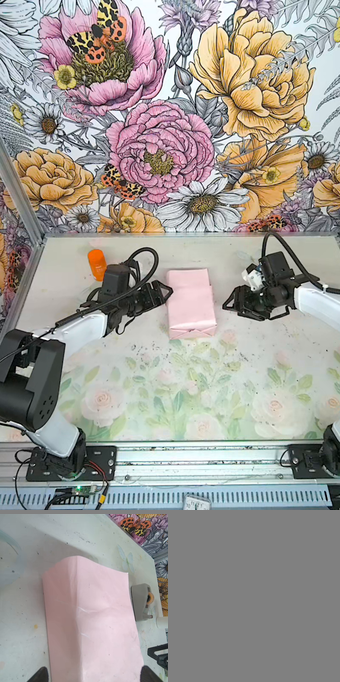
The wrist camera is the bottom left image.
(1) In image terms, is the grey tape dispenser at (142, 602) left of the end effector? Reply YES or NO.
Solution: NO
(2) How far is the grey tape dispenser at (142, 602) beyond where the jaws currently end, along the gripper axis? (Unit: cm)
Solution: That'd be 28.8 cm.
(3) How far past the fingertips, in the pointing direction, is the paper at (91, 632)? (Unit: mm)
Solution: The paper at (91, 632) is 56 mm ahead.
